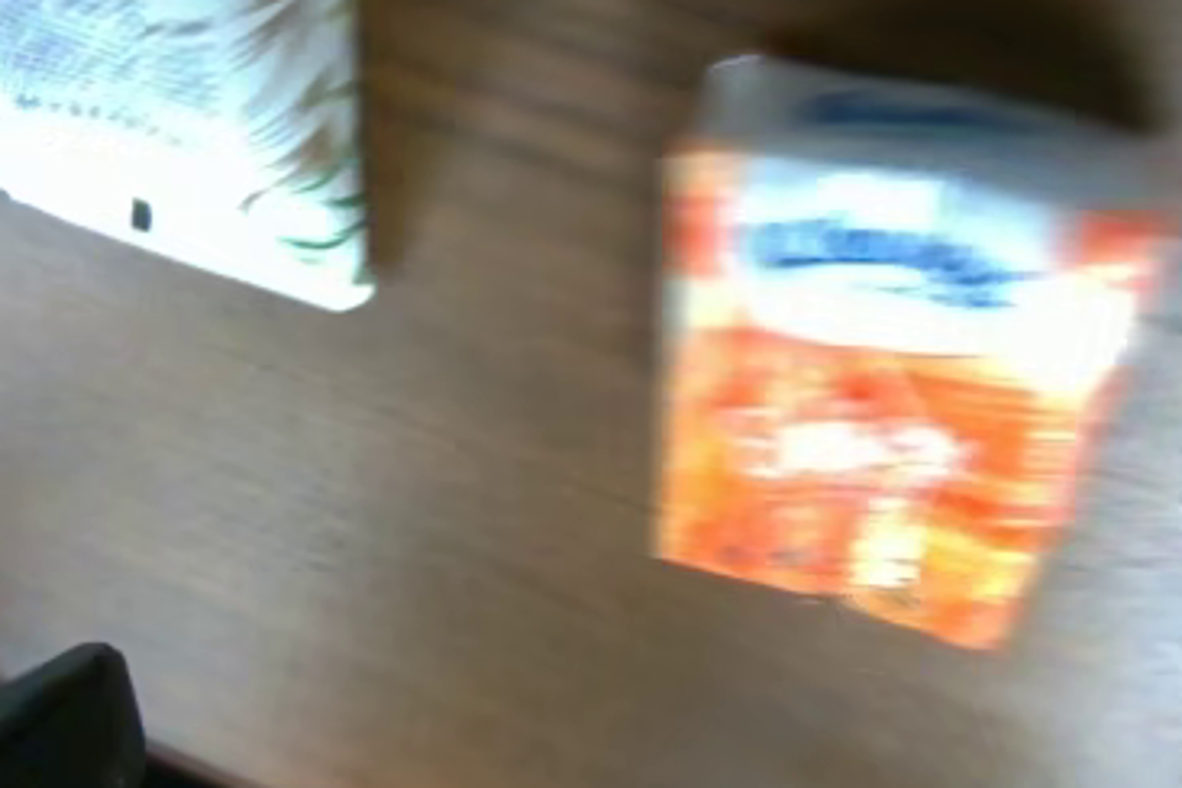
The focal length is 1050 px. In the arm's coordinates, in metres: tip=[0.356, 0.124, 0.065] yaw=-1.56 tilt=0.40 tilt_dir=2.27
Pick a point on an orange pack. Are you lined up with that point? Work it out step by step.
Orange pack: at (915, 227)
Going straight down, the gripper lands at: (772, 378)
Error right in the image ~ 0.013 m
Error up in the image ~ 0.024 m
Image right, in the arm's axes = (cos(yaw), sin(yaw)) = (cos(-1.56), sin(-1.56)) = (0.011, -1.000)
Image up, in the arm's axes = (-sin(yaw), cos(yaw)) = (1.000, 0.011)
Move = error right * image right + error up * image up = 0.013 * (0.011, -1.000) + 0.024 * (1.000, 0.011) = (0.024, -0.013) m
Goal = tip + move = (0.356, 0.124) + (0.024, -0.013) = (0.380, 0.111) m
Length of the move = sqrt(0.024**2 + (-0.013)**2) = 0.027 m
Lined up (within 0.02 m)? 0.027 >= 0.02, so no
